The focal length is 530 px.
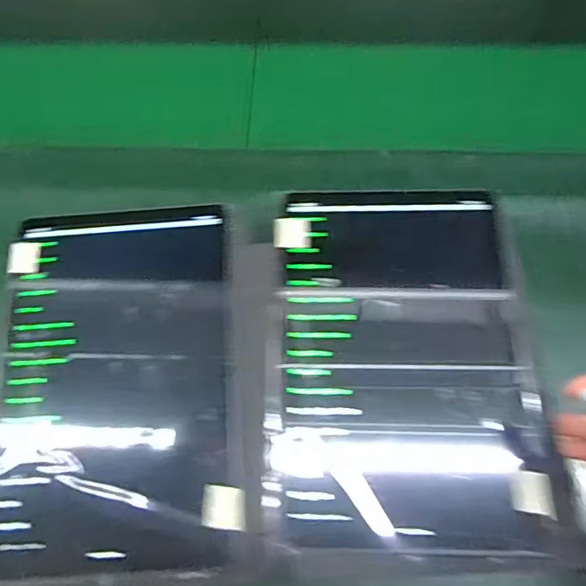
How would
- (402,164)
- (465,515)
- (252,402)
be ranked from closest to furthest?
(465,515)
(252,402)
(402,164)

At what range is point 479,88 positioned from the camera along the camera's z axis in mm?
740

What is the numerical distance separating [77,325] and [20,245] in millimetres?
83

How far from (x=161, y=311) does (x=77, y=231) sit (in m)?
0.096

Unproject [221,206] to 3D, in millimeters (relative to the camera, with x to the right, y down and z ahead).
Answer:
(-55, -67, 408)

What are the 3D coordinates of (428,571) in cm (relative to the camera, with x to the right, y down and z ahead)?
(8.2, 16.9, 32.8)

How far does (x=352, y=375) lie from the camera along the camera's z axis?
0.364m

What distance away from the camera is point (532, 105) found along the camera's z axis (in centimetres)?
71.6

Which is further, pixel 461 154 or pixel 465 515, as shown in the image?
pixel 461 154

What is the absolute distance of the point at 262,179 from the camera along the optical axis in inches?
18.17

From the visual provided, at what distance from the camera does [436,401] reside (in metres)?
0.355

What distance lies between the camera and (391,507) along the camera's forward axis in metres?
0.331

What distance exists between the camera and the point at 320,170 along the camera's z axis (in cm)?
46.2

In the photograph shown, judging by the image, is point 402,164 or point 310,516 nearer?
point 310,516

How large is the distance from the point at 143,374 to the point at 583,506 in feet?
1.068

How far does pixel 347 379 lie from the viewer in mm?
363

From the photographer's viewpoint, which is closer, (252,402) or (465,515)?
(465,515)

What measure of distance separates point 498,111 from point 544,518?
1.916 ft

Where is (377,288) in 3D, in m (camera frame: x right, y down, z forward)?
(0.061, -0.003, 0.386)

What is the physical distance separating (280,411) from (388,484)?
8.2 cm

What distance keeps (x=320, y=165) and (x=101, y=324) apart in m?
0.228

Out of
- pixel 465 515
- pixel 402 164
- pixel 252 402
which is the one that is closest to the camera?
pixel 465 515

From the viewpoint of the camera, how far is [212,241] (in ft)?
1.312
